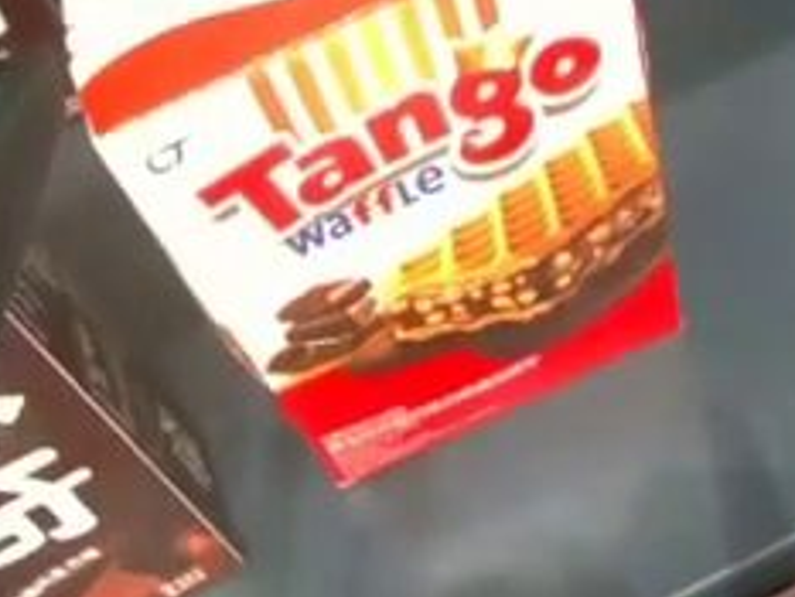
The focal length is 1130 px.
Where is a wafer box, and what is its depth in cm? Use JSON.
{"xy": [363, 73], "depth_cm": 19.4}
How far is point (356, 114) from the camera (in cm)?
19.9
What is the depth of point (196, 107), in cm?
18.4
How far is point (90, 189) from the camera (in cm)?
37.5
